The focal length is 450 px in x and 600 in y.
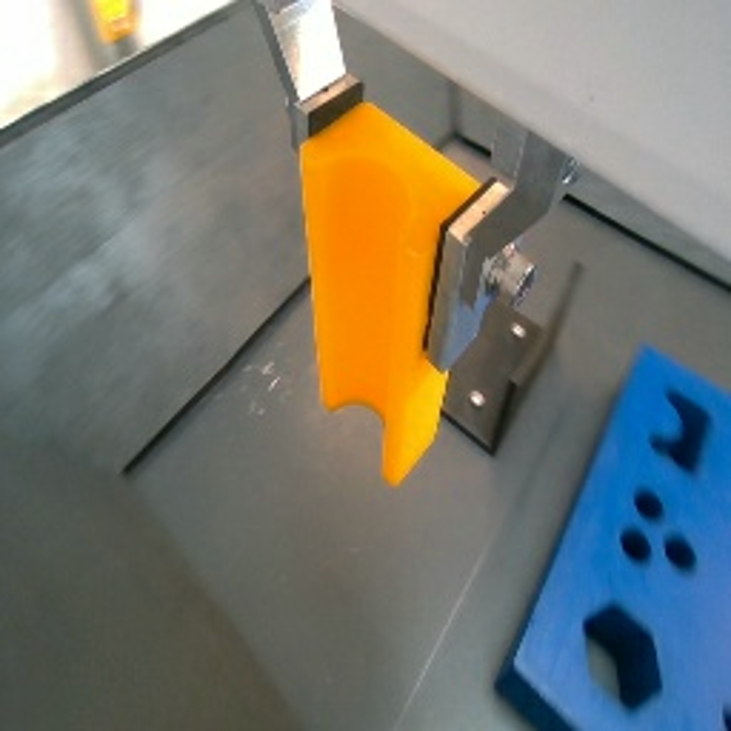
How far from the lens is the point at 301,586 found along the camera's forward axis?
1.052 feet

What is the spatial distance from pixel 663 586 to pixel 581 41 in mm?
288

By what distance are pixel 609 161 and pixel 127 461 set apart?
377 millimetres

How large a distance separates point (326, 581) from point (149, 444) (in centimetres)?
17.3

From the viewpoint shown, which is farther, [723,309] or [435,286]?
[723,309]

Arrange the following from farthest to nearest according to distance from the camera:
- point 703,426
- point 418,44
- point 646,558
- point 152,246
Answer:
point 152,246 > point 703,426 > point 646,558 > point 418,44

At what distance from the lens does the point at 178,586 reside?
302 millimetres

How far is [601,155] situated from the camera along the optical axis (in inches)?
2.62

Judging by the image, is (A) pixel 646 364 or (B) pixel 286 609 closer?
(B) pixel 286 609

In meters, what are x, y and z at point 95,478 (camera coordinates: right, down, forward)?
(-0.198, 0.062, 0.335)

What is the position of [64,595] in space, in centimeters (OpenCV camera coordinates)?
(-16.5, 9.6, 24.9)

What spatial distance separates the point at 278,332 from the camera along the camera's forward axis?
43.6 cm

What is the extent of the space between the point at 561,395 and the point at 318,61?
0.34 metres

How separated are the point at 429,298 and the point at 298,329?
328mm

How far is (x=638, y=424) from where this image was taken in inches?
12.67

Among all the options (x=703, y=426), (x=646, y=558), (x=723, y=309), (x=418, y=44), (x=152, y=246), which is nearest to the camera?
(x=418, y=44)

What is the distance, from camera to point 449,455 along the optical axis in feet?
1.21

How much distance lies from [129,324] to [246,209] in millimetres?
134

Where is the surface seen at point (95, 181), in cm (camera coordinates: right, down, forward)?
(-21.3, -11.4, 36.0)

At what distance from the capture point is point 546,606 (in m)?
0.26

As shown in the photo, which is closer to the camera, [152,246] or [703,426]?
[703,426]

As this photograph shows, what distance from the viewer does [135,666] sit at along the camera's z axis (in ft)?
0.79

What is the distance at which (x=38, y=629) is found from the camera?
8.97 inches
